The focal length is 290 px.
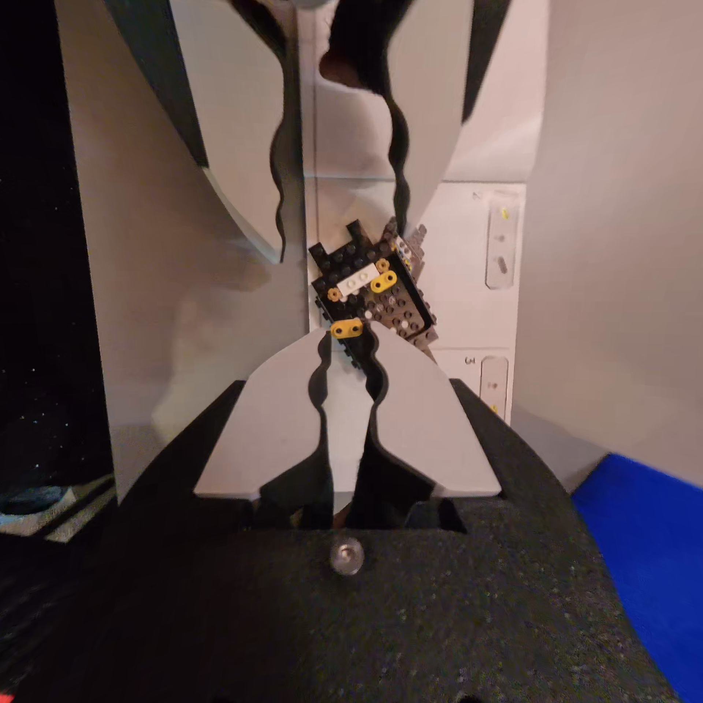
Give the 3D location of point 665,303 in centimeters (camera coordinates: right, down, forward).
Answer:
(19.8, -3.0, 18.6)

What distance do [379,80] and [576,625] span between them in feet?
0.466

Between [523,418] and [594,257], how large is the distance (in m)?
0.108

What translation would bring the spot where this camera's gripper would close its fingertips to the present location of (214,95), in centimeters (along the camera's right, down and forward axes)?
(-3.8, -6.4, -5.9)

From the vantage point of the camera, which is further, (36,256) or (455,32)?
(36,256)

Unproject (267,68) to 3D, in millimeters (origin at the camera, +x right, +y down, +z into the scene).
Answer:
(-24, -80, 83)

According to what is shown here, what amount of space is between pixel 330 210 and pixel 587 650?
0.595ft

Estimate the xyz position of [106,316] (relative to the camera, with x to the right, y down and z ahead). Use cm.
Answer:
(-14.3, -2.0, 17.2)

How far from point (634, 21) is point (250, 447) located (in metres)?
0.286

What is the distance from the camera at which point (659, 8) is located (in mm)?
161

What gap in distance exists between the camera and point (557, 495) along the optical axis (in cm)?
6.2

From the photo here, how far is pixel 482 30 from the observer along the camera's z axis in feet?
0.289

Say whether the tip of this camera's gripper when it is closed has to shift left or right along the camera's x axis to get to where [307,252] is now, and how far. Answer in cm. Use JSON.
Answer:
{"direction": "left", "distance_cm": 2.5}

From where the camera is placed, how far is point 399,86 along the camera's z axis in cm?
9.5

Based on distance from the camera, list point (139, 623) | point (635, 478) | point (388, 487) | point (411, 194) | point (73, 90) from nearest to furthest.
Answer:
point (139, 623), point (388, 487), point (411, 194), point (73, 90), point (635, 478)

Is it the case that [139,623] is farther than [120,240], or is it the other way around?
[120,240]

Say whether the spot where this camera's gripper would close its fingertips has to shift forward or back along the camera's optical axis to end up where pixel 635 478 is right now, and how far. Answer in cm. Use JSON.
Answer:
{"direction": "forward", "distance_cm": 3.1}

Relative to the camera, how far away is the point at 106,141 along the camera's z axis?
15.9 cm

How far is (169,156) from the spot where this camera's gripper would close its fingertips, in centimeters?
13.9

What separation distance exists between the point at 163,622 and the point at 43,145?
233mm

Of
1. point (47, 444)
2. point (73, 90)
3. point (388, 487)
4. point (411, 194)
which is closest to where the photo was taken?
point (388, 487)

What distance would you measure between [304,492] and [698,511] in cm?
19.8

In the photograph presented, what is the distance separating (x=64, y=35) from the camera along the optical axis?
151 mm

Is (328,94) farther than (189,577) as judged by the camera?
Yes

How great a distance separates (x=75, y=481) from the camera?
0.270 metres

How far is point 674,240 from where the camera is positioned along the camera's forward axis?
0.180m

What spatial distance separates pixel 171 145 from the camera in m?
0.161
